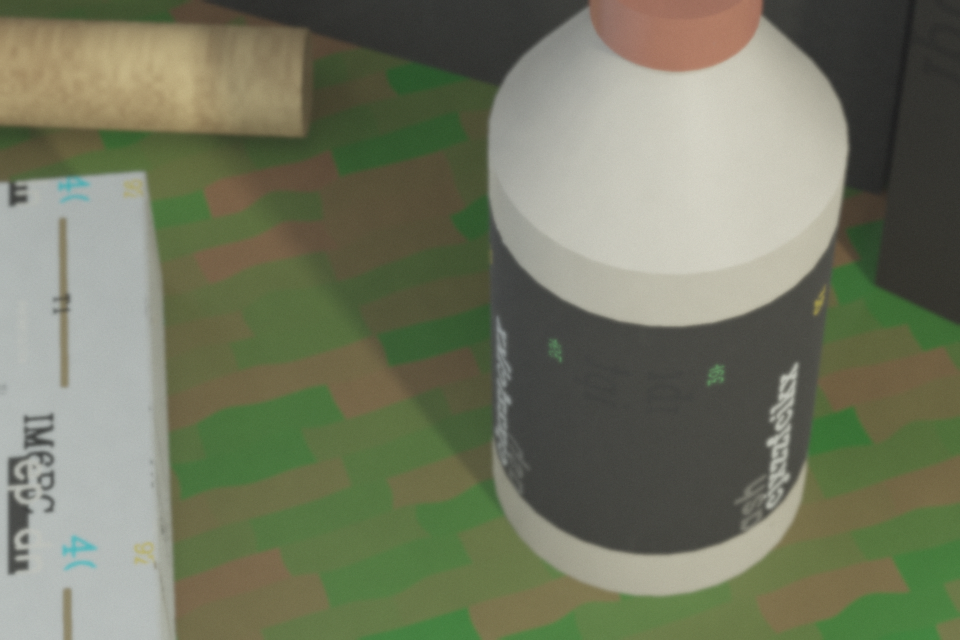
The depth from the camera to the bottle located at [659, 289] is 53 cm.
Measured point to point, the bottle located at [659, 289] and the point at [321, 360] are 14 cm apart.
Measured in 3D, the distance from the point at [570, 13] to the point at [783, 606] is 15 cm.
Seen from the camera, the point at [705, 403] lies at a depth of 56 cm.
